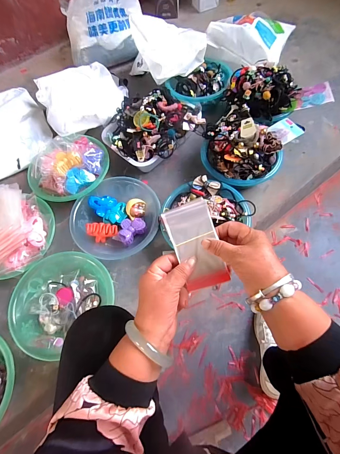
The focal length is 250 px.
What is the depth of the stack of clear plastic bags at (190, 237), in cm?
35.3
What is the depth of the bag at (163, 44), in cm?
85.8
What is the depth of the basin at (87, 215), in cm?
70.5
